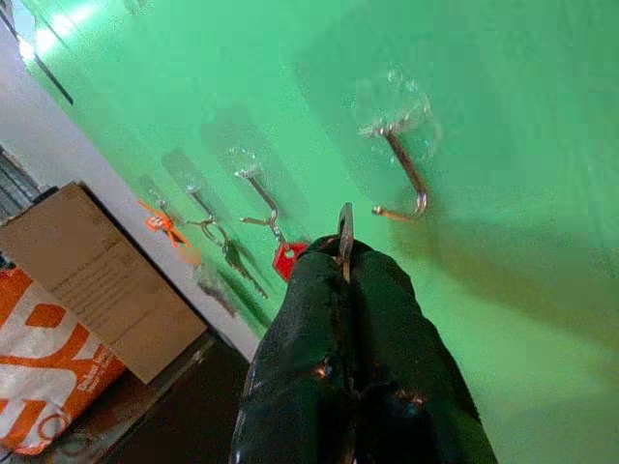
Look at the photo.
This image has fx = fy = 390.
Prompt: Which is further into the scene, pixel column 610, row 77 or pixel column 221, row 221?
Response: pixel column 221, row 221

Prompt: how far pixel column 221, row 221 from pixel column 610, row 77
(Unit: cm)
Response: approximately 22.3 centimeters

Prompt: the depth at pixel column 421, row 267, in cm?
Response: approximately 13.1 centimeters

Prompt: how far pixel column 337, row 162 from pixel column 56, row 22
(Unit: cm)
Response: approximately 20.7 centimeters

